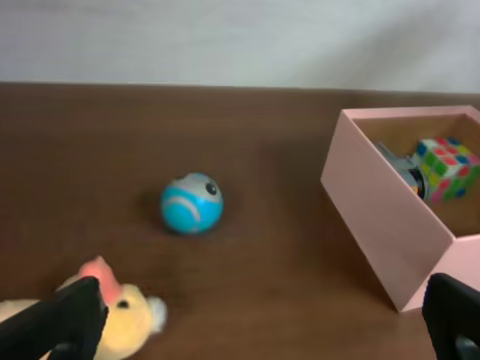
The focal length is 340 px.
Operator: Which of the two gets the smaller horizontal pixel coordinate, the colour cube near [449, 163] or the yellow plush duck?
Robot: the yellow plush duck
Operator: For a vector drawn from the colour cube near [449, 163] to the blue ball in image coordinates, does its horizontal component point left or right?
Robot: left
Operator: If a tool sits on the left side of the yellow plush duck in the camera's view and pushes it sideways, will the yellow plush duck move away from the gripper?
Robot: no
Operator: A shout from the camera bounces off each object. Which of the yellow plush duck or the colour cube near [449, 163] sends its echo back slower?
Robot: the colour cube
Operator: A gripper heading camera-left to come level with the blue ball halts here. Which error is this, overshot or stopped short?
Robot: stopped short
